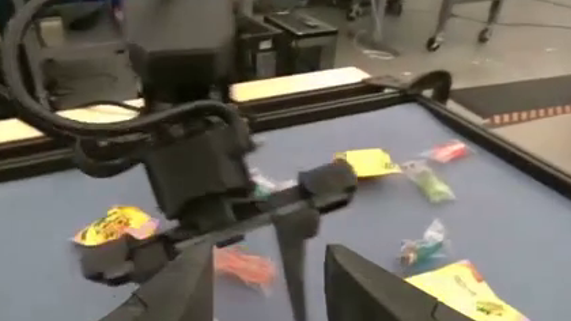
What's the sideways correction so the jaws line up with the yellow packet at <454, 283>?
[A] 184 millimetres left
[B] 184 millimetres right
[B]
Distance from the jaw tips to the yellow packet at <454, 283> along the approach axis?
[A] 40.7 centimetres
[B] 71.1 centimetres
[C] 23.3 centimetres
[C]
